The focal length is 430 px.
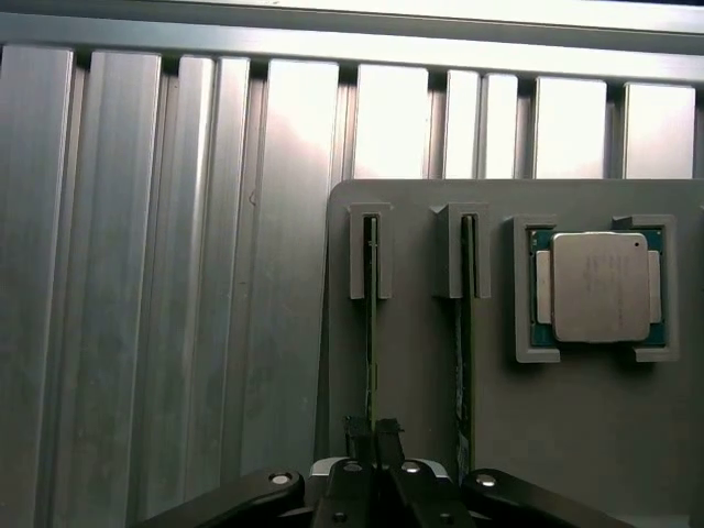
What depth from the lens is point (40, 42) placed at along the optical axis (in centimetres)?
19.2

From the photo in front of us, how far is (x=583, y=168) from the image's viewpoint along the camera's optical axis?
18.8 centimetres

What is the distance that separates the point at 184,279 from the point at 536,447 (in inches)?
6.44

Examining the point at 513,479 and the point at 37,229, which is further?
the point at 37,229

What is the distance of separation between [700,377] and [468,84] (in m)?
0.157

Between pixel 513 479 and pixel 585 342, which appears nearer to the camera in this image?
pixel 513 479

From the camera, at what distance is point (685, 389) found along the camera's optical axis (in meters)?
0.177

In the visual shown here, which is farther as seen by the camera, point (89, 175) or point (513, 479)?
point (89, 175)

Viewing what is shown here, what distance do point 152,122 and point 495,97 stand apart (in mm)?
153

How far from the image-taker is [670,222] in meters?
0.168

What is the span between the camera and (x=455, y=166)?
189 mm

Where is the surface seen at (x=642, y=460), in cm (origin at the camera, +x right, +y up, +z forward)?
(12.0, -7.8, 17.6)

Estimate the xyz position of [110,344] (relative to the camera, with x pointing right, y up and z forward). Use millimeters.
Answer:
(-105, -33, 187)

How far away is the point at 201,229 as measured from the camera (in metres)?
0.190

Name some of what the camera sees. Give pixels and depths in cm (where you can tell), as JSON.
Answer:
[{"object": "processor", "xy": [600, 285], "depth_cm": 16.4}, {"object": "ram", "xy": [372, 329]}, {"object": "holder", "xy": [418, 363], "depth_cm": 17.6}]

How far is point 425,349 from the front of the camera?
0.177m

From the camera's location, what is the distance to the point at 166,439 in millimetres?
185

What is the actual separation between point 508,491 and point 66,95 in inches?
8.98
